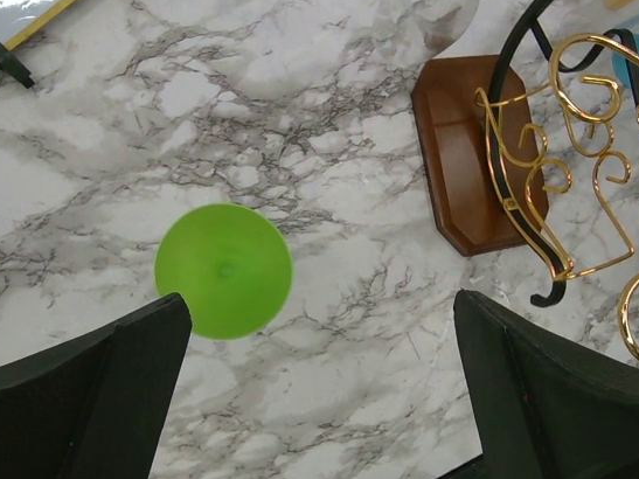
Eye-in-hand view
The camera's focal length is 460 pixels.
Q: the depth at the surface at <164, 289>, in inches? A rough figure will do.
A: 11in.
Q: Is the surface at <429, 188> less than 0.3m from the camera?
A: No.
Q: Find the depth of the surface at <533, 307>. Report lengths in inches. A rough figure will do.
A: 20in.
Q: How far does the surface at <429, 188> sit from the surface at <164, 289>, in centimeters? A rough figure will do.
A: 31cm.
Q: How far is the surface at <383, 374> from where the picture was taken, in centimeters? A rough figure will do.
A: 46cm.
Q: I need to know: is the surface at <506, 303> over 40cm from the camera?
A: Yes.
